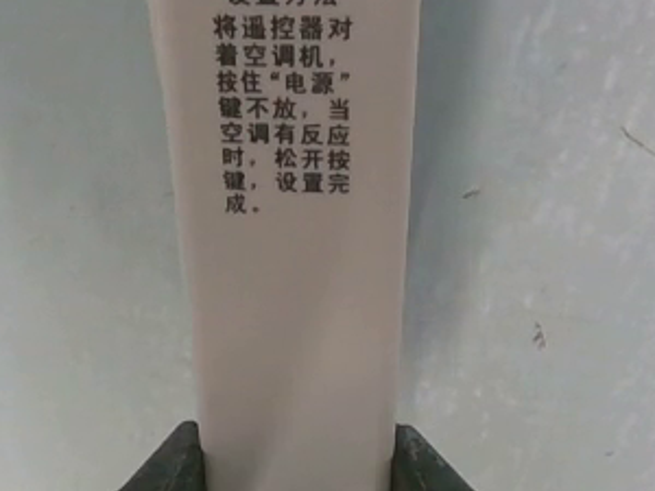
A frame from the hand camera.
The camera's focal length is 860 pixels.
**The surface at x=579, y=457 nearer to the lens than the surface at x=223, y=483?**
no

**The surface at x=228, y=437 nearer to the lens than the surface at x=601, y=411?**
yes

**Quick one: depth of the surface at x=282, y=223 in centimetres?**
11.1cm

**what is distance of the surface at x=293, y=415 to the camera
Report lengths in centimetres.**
12.5cm

